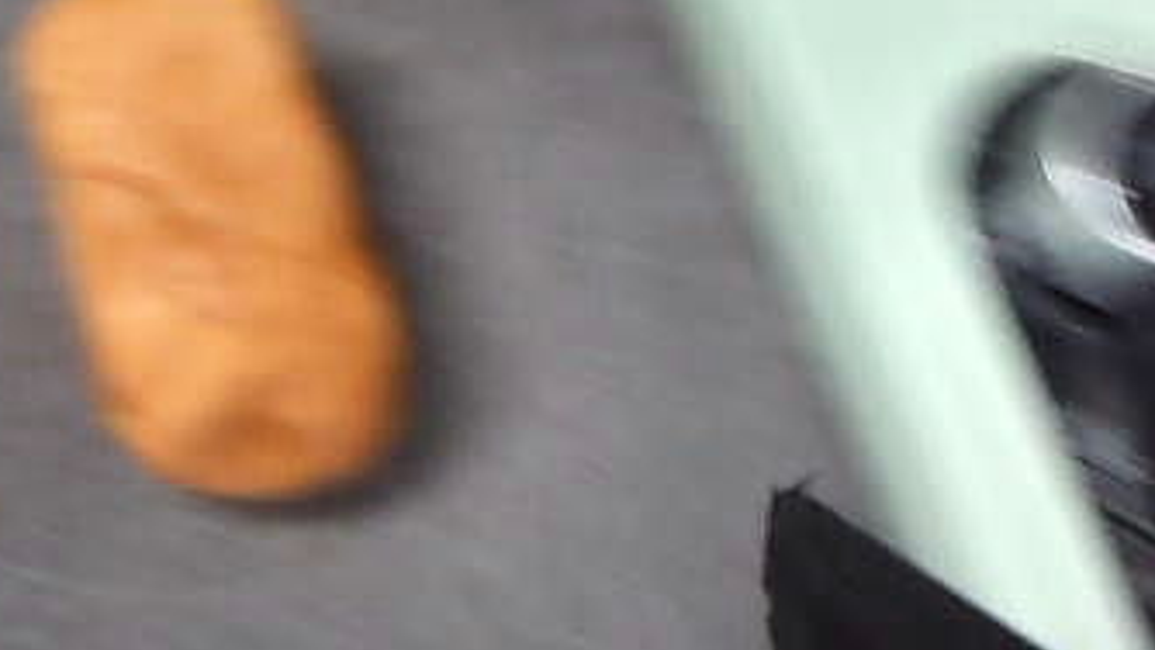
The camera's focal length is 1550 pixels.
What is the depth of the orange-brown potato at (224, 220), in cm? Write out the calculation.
Physical size ~ 4.9 cm
Opposite edges: (62, 262), (354, 188)
Apparent size = sqrt((354 - 62)**2 + (262 - 188)**2) = 301 px
Depth = focal length * physical size / apparent size = 1550 * 4.9 / 301 = 25.2 cm
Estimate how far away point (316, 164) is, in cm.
25.6
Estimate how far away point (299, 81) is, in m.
0.261
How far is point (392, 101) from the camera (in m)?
0.303
